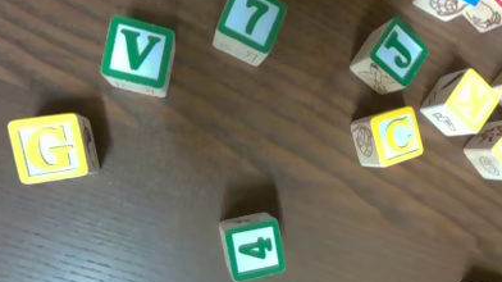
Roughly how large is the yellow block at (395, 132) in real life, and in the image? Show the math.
True size: about 3.0 cm
Endpoints: (391, 112), (403, 161)
Apparent size = sqrt((403 - 391)^2 + (161 - 112)^2) = 50 px
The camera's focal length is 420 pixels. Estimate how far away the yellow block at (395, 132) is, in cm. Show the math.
Distance = focal length * true size / apparent size = 420 * 3.0 / 50 = 25.2 cm
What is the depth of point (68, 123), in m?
0.199
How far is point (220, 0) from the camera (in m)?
0.243
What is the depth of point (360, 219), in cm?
27.8
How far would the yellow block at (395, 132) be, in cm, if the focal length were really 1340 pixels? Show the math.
Distance = focal length * true size / apparent size = 1340 * 3.0 / 50 = 80.4 cm
